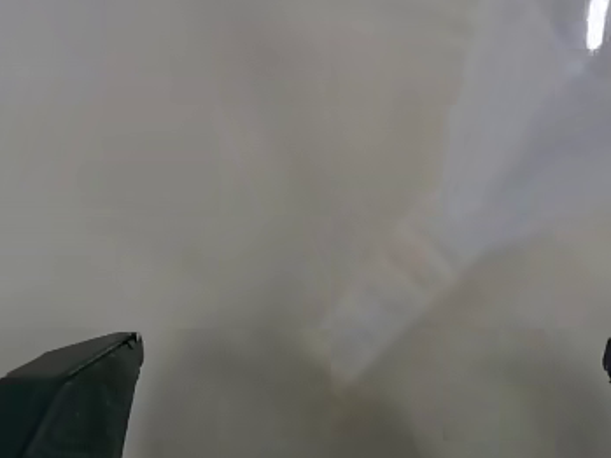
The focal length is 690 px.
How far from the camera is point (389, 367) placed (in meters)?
0.107

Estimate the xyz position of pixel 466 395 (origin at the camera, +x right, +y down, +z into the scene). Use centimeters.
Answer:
(2.5, 2.6, 10.4)

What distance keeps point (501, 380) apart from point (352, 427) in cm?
2.4

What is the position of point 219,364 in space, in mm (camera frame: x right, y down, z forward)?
(-14, 22, 109)

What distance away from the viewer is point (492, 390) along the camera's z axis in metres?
0.103

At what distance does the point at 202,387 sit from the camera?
10.8 cm

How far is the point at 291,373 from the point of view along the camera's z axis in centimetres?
10.8

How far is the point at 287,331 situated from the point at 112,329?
2.8 cm

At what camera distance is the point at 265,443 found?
10.4 cm

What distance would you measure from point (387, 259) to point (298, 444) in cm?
3.3

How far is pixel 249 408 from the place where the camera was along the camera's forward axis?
106 mm

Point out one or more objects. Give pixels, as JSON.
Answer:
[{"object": "funnel", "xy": [540, 144]}]

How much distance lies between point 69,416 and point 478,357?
6.2 cm

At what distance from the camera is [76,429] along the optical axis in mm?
74

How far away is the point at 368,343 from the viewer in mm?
109
